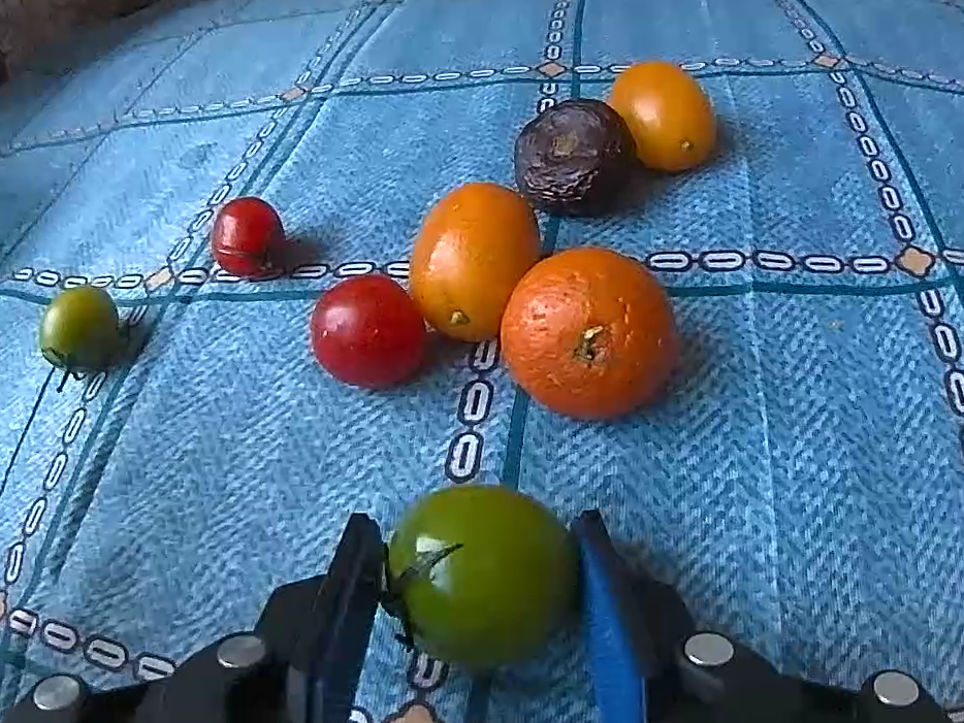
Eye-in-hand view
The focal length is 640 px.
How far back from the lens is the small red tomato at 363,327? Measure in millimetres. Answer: 148 millimetres
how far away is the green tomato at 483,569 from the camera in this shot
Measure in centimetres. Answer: 10 centimetres
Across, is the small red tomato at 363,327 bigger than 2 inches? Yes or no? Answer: no
